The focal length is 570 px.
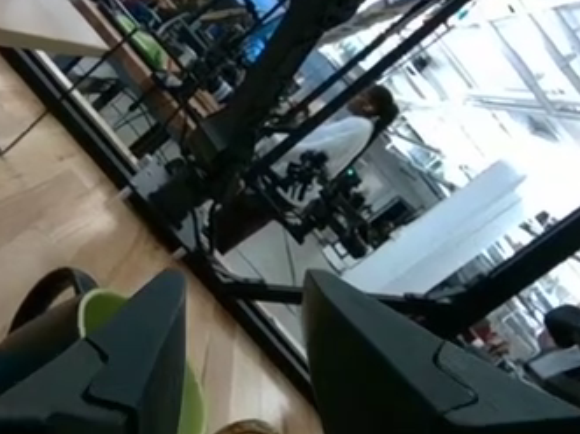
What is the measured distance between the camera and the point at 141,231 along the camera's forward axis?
0.710m

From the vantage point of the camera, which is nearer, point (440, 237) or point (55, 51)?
point (55, 51)

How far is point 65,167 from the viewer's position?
0.632 meters

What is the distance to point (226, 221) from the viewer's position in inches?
30.63

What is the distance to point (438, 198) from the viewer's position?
4511 mm

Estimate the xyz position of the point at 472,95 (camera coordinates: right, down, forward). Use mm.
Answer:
(1371, -938, 4572)

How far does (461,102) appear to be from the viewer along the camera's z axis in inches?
181.06

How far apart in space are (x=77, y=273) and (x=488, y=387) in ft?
0.881

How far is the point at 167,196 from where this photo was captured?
77.1 cm

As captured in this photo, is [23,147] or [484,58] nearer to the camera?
[23,147]

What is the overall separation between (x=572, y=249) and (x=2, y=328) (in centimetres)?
68.2

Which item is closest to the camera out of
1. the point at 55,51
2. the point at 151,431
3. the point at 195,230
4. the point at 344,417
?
the point at 151,431

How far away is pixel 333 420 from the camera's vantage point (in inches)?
3.64

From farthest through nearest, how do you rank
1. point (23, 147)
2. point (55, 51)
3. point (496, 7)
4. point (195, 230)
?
1. point (496, 7)
2. point (195, 230)
3. point (23, 147)
4. point (55, 51)

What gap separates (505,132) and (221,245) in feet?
13.891

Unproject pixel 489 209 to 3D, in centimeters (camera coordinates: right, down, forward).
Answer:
(146.2, -6.4, 450.2)

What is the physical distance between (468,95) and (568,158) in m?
0.838

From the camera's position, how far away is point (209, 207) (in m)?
0.806

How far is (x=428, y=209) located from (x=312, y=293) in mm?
4519

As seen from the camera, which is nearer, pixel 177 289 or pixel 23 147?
pixel 177 289

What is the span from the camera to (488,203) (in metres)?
4.502

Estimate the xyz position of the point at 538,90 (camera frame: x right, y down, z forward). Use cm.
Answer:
(178.5, -93.1, 440.9)

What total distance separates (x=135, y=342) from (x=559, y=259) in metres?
0.787
